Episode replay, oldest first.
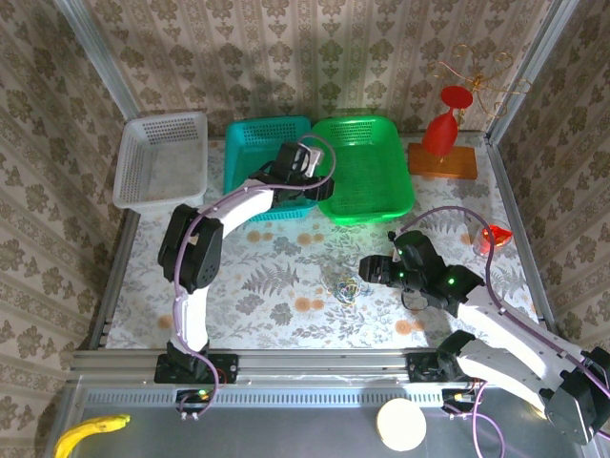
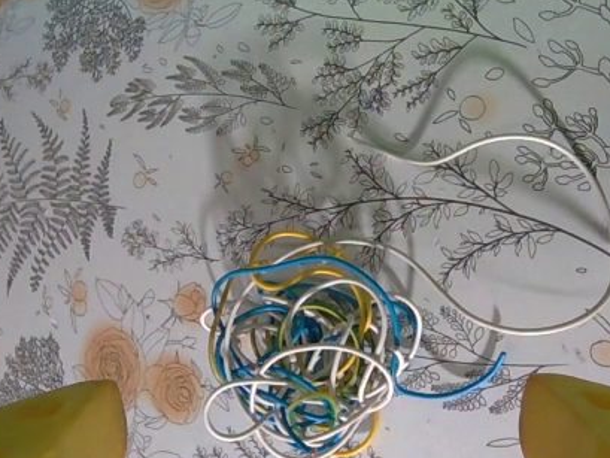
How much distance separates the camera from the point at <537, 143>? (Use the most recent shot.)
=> approximately 7.5 inches
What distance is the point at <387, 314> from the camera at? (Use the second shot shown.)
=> approximately 7.3 inches
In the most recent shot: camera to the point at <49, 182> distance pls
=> approximately 12.4 inches
